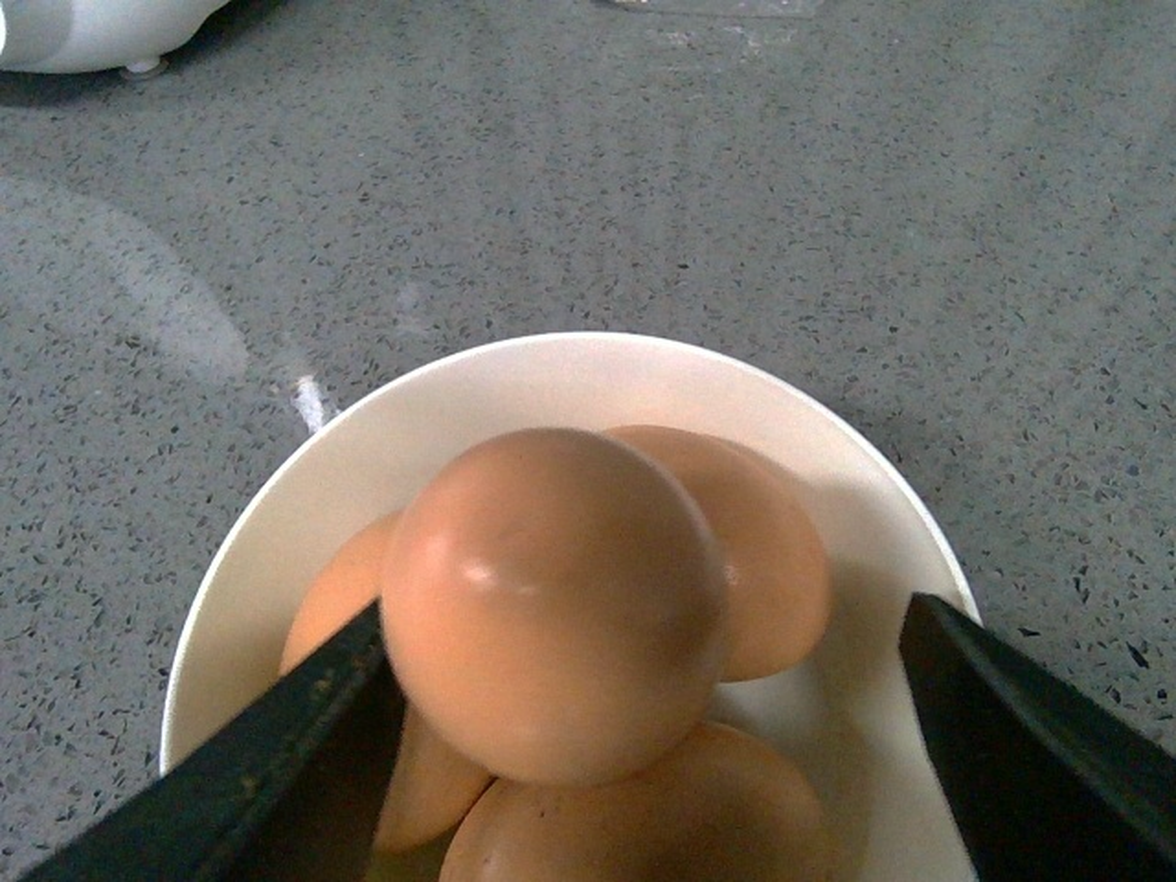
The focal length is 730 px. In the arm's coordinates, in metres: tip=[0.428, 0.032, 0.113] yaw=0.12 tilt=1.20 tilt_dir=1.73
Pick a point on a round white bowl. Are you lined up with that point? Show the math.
Round white bowl: at (838, 712)
Where the gripper would land if it went straight down: (646, 614)
Error right in the picture ≈ 0.033 m
Error up in the picture ≈ -0.002 m
Picture right, in the arm's axes = (cos(yaw), sin(yaw)) = (cos(0.12), sin(0.12)) = (0.993, 0.120)
Picture up, in the arm's axes = (-sin(yaw), cos(yaw)) = (-0.120, 0.993)
Move = error right × picture right + error up × picture up = 0.033 × (0.993, 0.120) + (-0.002) × (-0.120, 0.993) = (0.033, 0.002) m
Target = tip + move = (0.428, 0.032) + (0.033, 0.002) = (0.461, 0.034) m
Length of the move = √(0.033² + 0.002²) = 0.033 m
Lined up (within 0.02 m)? 0.033 ≥ 0.02, so no
